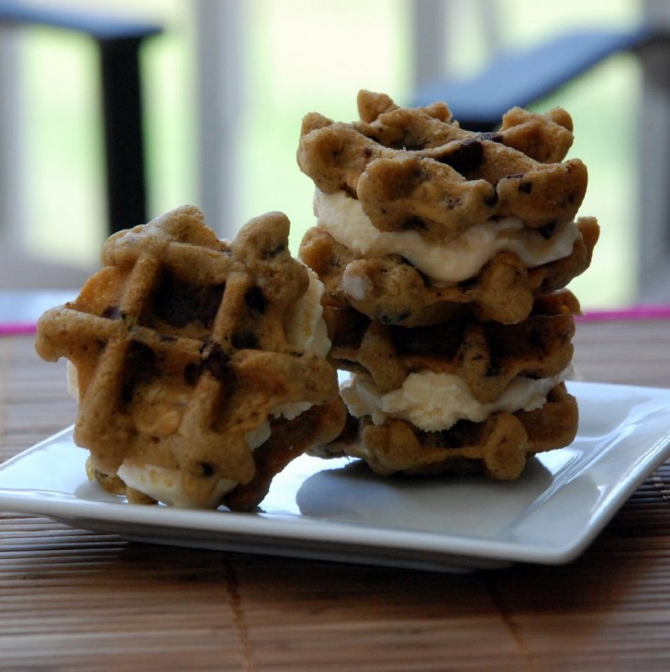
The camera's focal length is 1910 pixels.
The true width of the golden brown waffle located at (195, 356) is 7.0 cm.
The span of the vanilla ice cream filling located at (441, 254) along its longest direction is 6.2 cm.
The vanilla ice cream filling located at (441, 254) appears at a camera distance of 47.2 cm.
